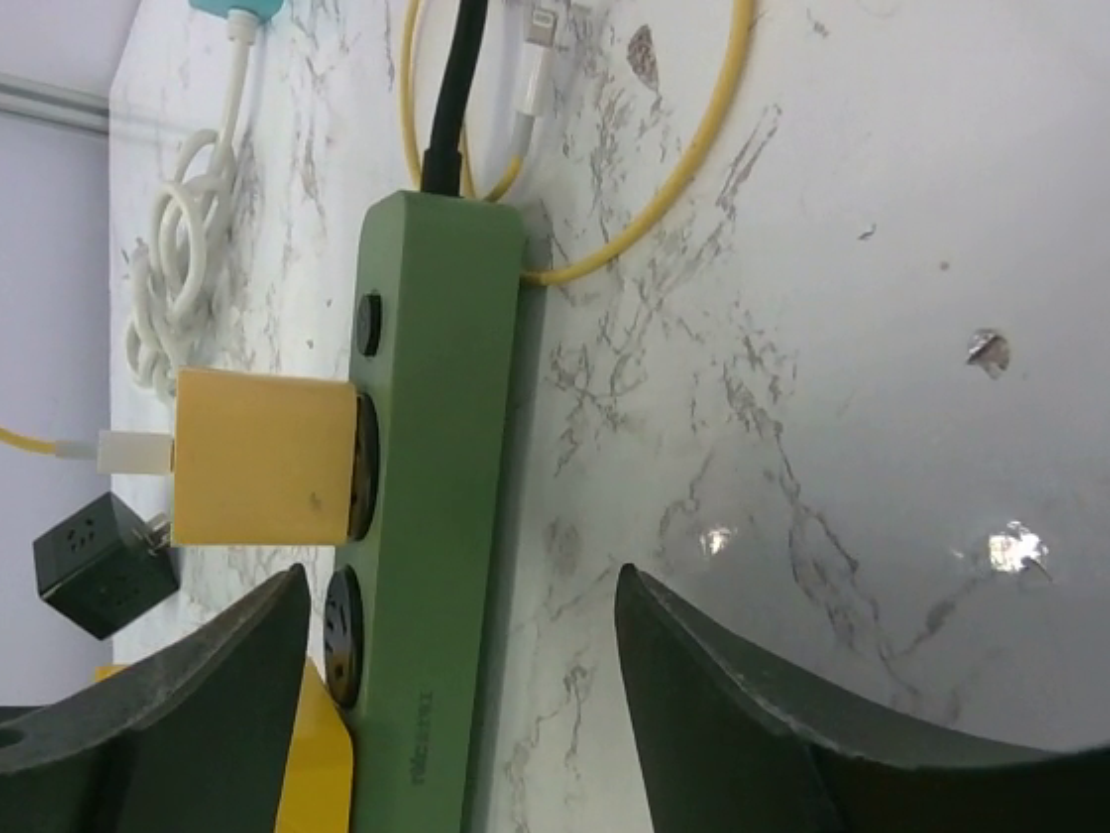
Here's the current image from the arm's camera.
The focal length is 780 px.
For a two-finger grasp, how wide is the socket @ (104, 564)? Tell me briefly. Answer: The span of the socket @ (104, 564) from edge to edge is 7.9 cm.
